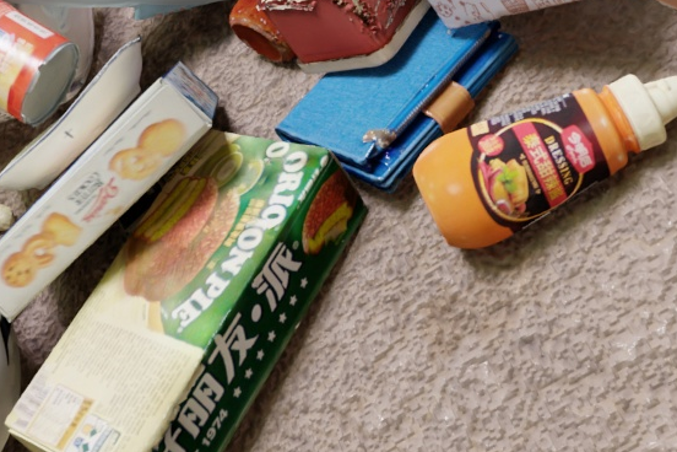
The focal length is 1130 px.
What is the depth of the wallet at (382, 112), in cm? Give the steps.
Opposite edges: (497, 23), (351, 173)
Real size ~ 13.5 cm
Size in the image = sqrt((497 - 351)**2 + (173 - 23)**2) = 209 px
Distance from the camera = focal length * real size / size in the image = 1130 * 13.5 / 209 = 73.0 cm
